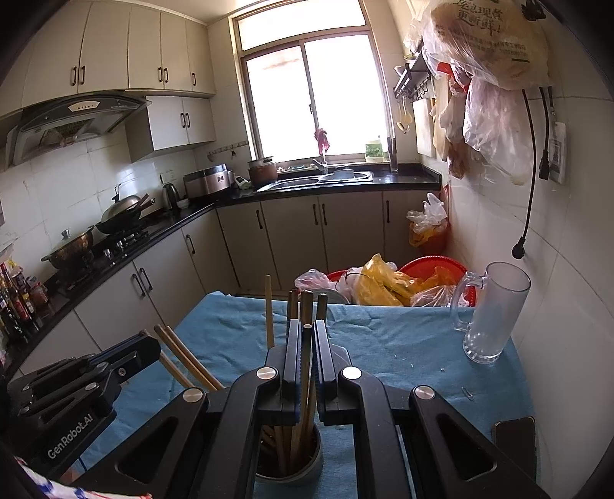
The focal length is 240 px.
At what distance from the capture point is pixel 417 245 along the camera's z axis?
3.493ft

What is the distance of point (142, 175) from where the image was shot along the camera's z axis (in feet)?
4.63

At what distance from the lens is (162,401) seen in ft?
1.01

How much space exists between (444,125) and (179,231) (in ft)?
4.52

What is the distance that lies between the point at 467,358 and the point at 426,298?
0.41 meters

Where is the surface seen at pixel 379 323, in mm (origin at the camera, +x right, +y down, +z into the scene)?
(145, 111, 424)

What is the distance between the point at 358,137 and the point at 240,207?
1077mm

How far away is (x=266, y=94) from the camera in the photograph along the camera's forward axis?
5.363ft

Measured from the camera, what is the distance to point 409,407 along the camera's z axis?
64 mm

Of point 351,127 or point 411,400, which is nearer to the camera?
point 411,400

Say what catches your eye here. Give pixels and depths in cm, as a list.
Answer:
- wok [119,215]: 97.8 cm

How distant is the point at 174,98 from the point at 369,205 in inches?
64.16

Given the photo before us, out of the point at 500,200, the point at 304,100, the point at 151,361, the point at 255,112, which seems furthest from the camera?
the point at 255,112

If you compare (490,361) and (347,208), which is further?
(347,208)

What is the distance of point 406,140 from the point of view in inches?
55.00

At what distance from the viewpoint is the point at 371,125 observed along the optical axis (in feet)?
5.14

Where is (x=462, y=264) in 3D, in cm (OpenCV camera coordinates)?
(68.8, -0.5, 84.7)

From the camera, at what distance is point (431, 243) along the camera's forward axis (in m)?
1.04
